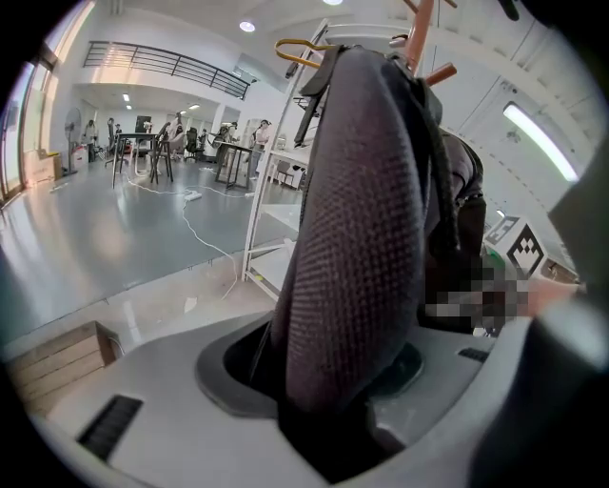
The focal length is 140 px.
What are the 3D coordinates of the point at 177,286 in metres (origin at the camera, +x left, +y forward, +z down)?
(0.777, 0.671, 0.264)

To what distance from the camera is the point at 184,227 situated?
0.98 m

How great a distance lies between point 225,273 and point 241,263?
0.485 feet

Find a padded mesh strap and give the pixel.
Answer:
(366, 220)

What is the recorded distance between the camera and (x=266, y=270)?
3.614 ft

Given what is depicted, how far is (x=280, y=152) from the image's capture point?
2.283 ft

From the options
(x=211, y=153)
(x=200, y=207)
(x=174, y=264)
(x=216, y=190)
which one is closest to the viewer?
(x=174, y=264)

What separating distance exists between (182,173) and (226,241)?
2396 mm

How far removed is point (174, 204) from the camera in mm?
1186

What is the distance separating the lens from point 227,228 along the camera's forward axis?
121.6cm

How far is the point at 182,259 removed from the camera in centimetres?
73.2

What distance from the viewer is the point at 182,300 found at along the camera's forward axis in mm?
722

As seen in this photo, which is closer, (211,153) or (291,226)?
(291,226)

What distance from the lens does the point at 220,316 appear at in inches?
31.75

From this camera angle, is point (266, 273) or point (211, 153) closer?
point (266, 273)

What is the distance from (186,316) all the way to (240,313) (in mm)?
357

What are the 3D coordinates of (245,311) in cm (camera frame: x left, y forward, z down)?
(43.8, 91.6, 48.7)

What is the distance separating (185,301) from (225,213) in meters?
1.00
